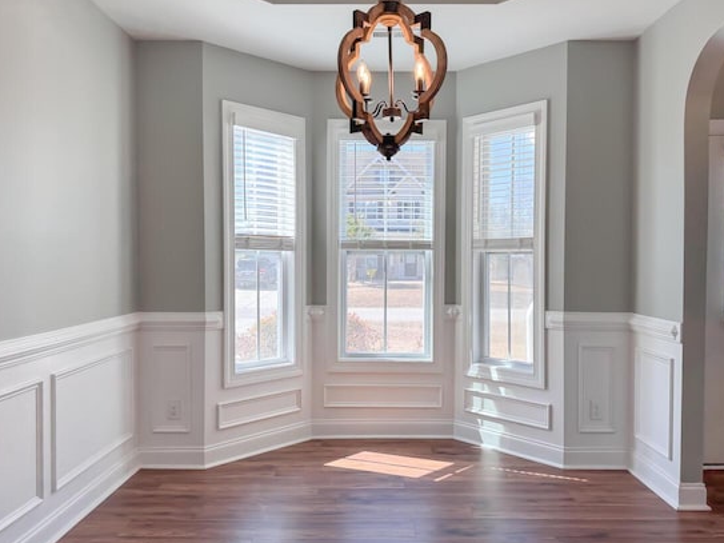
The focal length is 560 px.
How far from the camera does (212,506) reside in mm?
3170

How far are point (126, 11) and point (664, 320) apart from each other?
12.0ft

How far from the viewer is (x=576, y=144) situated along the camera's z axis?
369 centimetres

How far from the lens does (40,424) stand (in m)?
2.69

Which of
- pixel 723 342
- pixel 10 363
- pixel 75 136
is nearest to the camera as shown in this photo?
pixel 10 363

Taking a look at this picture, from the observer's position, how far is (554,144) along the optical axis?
3.76m

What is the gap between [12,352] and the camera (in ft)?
8.05

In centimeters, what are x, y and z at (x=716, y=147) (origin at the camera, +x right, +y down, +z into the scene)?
(233, -82, 360)

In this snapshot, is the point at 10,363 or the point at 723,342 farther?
the point at 723,342

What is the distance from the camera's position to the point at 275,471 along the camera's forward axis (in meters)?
3.68

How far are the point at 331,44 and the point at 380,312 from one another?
6.51 feet

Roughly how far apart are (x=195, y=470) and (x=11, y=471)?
1.38 metres

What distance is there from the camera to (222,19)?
11.2ft

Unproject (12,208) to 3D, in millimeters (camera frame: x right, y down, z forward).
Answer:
(-1529, -274, 2483)

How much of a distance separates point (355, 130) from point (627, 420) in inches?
116

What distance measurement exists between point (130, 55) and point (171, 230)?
1.15 m

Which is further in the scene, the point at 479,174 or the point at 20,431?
the point at 479,174

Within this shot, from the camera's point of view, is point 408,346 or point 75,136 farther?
point 408,346

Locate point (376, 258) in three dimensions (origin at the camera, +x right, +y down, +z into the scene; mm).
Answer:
(116, -104, 4354)

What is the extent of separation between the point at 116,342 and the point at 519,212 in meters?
2.82

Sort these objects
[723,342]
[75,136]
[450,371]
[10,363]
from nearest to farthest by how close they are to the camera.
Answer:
1. [10,363]
2. [75,136]
3. [723,342]
4. [450,371]

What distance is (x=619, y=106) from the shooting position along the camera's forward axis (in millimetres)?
3668

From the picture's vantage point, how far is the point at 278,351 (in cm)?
425
